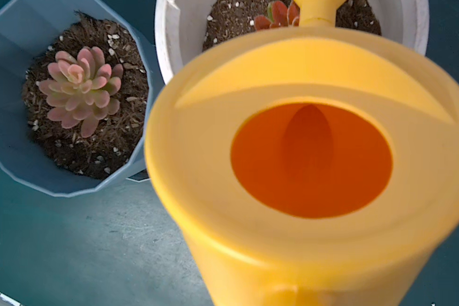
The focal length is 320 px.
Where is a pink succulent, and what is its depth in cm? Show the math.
Pixel: (83, 85)
Edges: (61, 125), (103, 54)
Size in pixels = sqrt((103 - 61)**2 + (125 - 54)**2) = 82 px
Actual size ~ 6.3 cm
Depth = focal length * actual size / size in pixels = 320 * 6.3 / 82 = 24.6 cm
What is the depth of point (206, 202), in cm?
6.8
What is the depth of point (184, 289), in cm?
37.1
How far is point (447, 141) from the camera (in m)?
0.078
